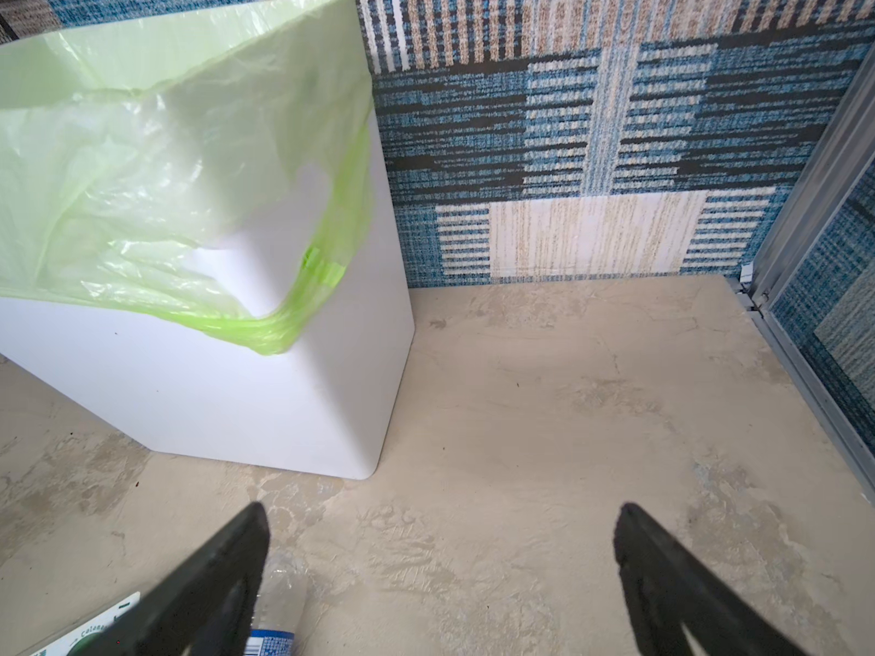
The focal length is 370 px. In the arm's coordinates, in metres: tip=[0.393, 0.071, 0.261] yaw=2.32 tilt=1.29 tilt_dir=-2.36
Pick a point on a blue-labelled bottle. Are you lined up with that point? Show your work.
Blue-labelled bottle: at (269, 613)
Where the gripper would land if lowered vertically: below the image
Gap right in the image ≈ -0.166 m
Gap up in the image ≈ 0.034 m
Image right, in the arm's axes = (cos(yaw), sin(yaw)) = (cos(2.32), sin(2.32)) = (-0.681, 0.732)
Image up, in the arm's axes = (-sin(yaw), cos(yaw)) = (-0.732, -0.681)
Move = gap right * image right + gap up * image up = -0.166 * (-0.681, 0.732) + 0.034 * (-0.732, -0.681) = (0.088, -0.145) m
Target = tip + move = (0.393, 0.071) + (0.088, -0.145) = (0.481, -0.074) m
Length of the move = sqrt(0.088^2 + (-0.145)^2) = 0.170 m
Lined up (within 0.02 m)? 0.170 >= 0.02, so no
